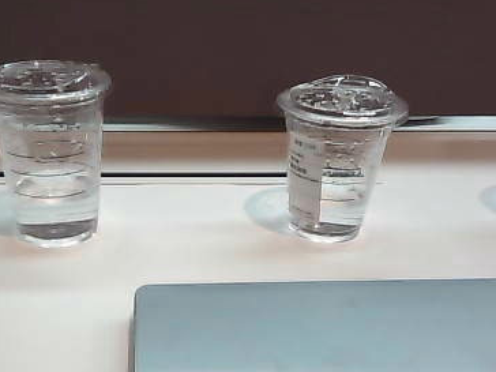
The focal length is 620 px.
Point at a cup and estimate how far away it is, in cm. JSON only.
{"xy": [42, 102], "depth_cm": 42.1}
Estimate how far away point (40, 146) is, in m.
0.440
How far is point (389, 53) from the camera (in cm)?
68.8
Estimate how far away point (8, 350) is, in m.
0.373
